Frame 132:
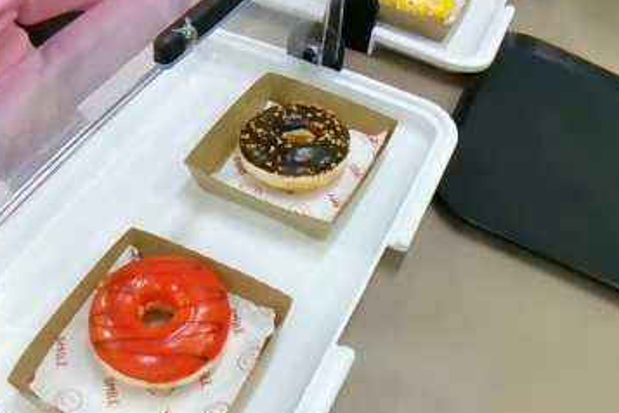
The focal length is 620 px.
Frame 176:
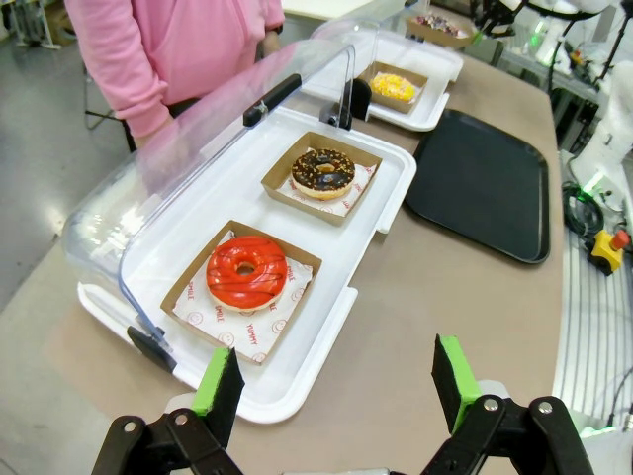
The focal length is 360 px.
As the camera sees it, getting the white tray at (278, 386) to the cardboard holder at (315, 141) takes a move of 33 mm to the right, 322 mm up and 199 mm forward.
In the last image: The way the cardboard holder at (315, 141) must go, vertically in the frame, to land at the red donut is down.
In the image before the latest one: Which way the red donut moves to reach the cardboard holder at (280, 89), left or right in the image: right.
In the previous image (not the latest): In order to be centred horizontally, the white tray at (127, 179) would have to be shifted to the right.
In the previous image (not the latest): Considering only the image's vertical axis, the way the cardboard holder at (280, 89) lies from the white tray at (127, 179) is up.
